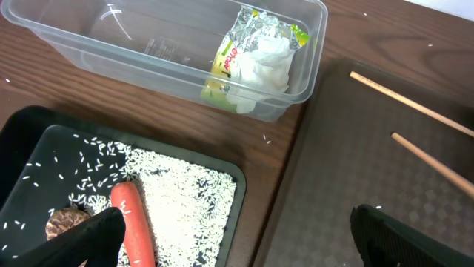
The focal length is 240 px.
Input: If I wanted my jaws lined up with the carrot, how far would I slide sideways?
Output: left 12.0 cm
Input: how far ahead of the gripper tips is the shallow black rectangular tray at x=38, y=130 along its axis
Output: 19.0 cm
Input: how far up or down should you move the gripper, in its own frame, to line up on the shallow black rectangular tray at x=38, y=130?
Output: down 5.1 cm
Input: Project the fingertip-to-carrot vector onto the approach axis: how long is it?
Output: 13.0 cm
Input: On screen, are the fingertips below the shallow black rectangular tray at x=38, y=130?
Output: yes
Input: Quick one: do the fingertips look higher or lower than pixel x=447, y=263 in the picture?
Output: higher
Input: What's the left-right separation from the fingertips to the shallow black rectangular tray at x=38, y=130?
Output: left 24.2 cm
